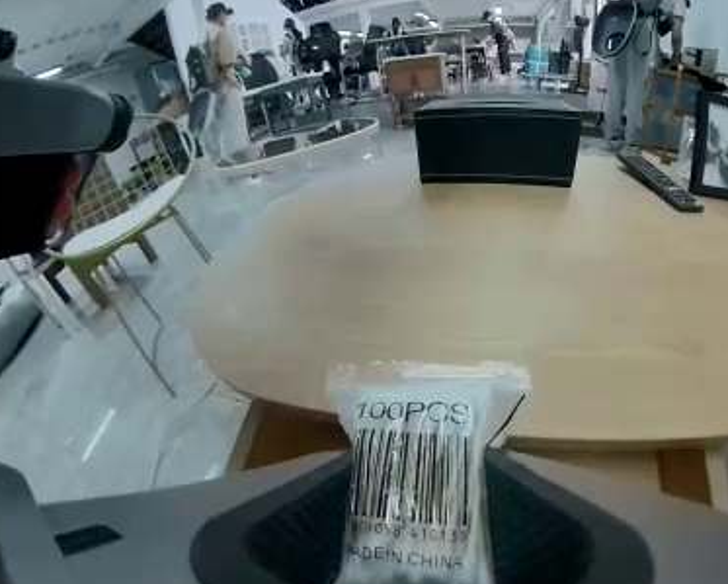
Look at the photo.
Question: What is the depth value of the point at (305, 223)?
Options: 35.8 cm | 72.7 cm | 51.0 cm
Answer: 35.8 cm

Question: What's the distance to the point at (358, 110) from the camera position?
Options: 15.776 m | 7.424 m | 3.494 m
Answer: 3.494 m

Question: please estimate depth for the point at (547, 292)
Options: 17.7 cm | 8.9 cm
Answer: 17.7 cm

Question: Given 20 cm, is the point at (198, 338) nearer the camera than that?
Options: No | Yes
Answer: No

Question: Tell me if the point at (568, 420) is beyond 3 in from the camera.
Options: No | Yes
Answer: Yes

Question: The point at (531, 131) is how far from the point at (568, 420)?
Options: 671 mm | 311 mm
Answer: 311 mm

